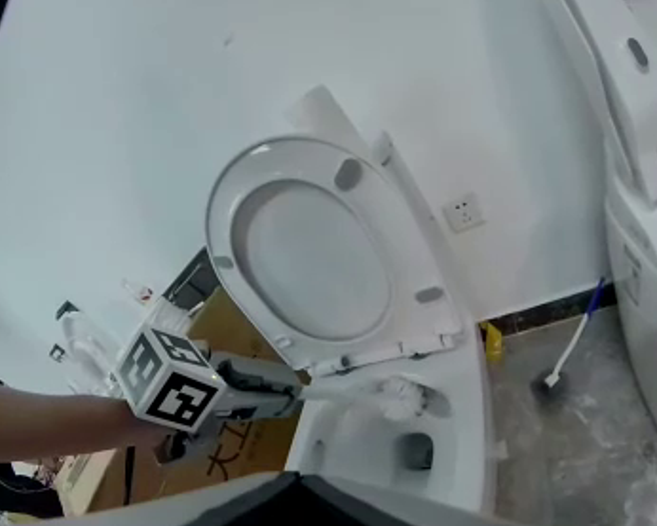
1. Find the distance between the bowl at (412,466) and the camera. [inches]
That's 20.5 inches.
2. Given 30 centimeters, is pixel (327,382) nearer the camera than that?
no
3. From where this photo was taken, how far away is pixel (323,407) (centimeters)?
I'd say 52.4 centimeters.
